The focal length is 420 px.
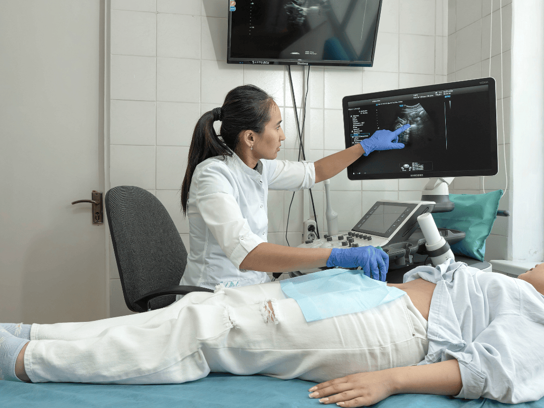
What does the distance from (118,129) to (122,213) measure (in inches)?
31.6

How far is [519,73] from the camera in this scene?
6.59ft

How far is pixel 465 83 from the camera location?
1.65 m

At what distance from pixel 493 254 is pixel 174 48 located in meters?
1.91

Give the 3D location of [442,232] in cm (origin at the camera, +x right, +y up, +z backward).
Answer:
(70, -12, -174)

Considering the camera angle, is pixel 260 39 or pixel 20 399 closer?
pixel 20 399

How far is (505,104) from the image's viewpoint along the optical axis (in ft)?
6.68

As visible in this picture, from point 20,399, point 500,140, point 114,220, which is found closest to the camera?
point 20,399

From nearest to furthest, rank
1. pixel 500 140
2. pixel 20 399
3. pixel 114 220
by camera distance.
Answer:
pixel 20 399
pixel 114 220
pixel 500 140

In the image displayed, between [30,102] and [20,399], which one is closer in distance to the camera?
[20,399]

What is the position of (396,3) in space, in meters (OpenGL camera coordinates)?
(0.70, 1.12, -2.37)

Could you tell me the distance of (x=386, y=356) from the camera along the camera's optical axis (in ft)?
3.36

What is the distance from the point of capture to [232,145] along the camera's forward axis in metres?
1.64

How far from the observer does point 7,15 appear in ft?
7.04

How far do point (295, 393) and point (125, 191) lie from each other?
989 mm

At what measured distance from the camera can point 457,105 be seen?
1.67 m

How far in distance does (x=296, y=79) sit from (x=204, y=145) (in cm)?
95

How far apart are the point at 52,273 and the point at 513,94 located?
249cm

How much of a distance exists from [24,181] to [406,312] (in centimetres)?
201

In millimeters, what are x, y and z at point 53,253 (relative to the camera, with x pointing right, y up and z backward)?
(-1164, -261, -2244)

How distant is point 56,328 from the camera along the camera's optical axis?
110 cm

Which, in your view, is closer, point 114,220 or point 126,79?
point 114,220

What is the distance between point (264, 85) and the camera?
226 cm
